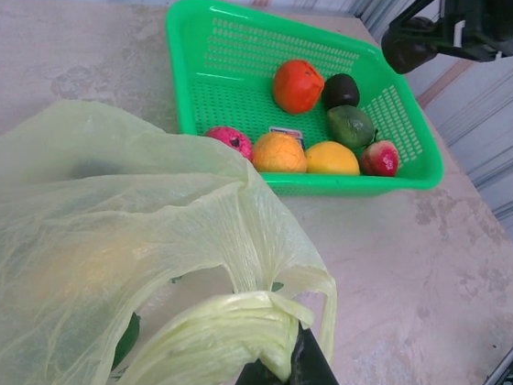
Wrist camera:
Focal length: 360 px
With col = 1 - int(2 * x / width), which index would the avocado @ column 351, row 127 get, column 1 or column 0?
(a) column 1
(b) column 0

(b)

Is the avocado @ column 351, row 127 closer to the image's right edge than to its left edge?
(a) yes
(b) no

(a)

